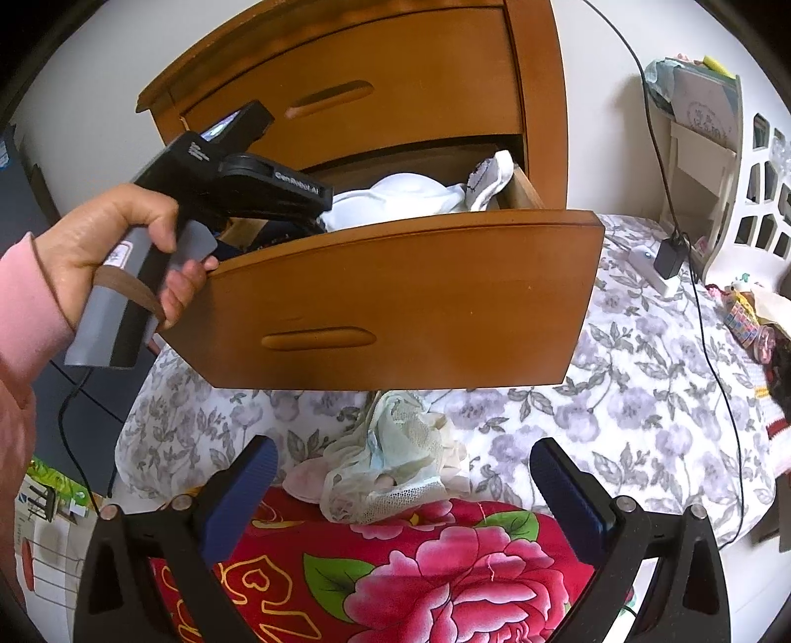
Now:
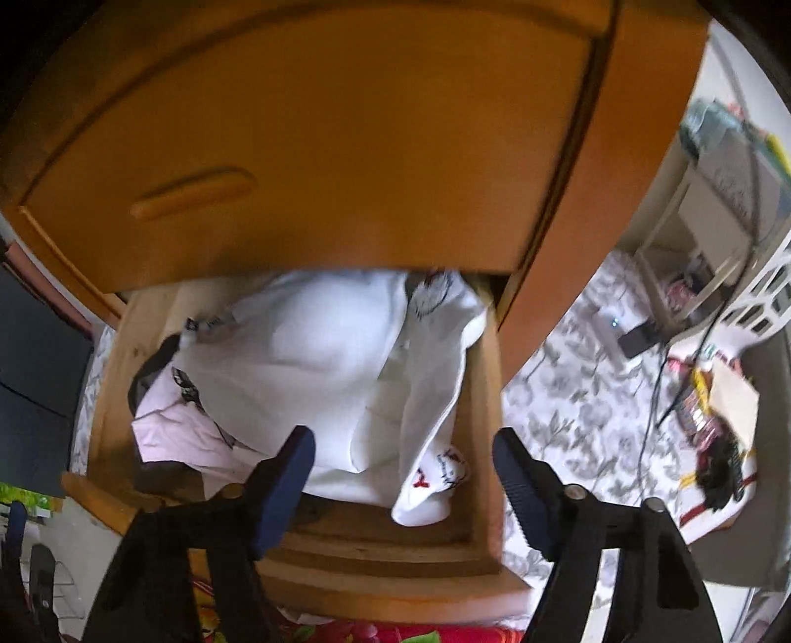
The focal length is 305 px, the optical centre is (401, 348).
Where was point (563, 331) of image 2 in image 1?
[605, 268]
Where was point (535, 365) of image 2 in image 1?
hidden
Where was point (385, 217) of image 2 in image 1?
[440, 104]
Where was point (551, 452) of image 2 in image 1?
[617, 354]
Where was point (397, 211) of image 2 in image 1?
[445, 100]
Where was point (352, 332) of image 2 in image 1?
[427, 185]
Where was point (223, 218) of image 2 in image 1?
[350, 113]
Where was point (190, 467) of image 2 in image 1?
hidden
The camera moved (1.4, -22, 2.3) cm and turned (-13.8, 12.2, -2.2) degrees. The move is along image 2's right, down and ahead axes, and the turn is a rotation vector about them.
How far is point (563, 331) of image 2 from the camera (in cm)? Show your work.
Match in image 1: (605, 268)
Lens distortion: too large to triangulate
Depth by eye ≈ 45.3 cm
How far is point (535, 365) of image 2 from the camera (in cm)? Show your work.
Match in image 1: hidden, so can't triangulate
Depth by eye ≈ 43.1 cm
